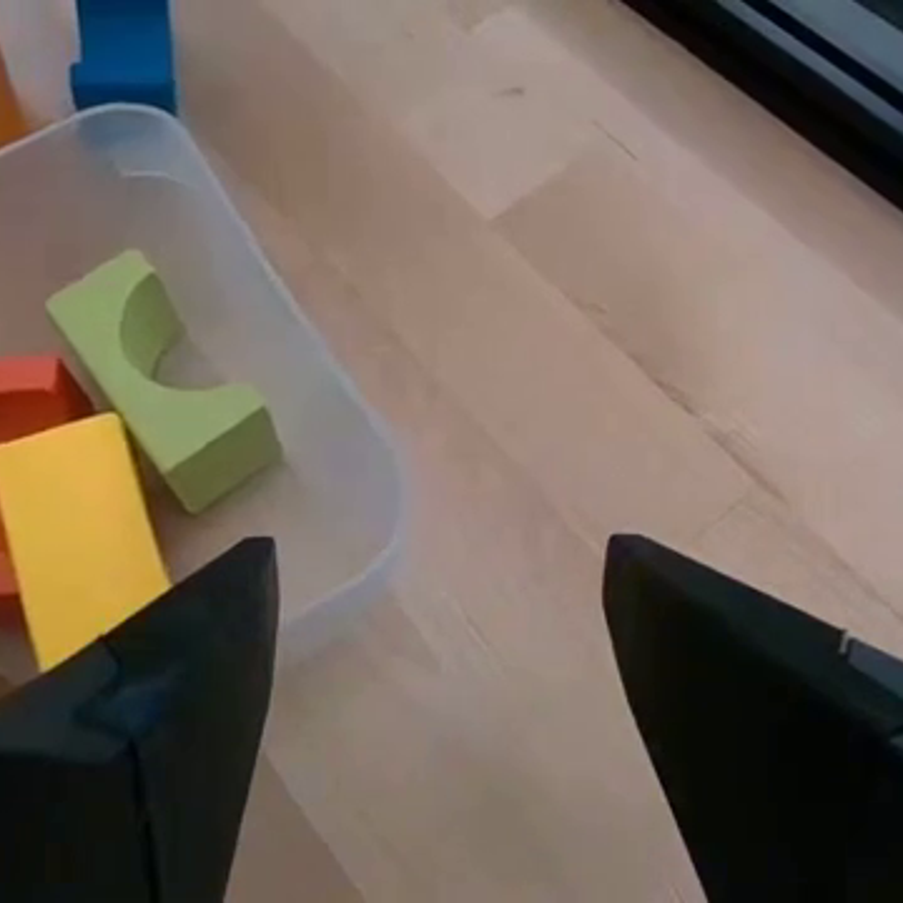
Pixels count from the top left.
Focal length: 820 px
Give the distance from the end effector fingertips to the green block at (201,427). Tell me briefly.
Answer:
approx 0.105 meters
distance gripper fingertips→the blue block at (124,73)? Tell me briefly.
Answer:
Close to 0.216 meters.
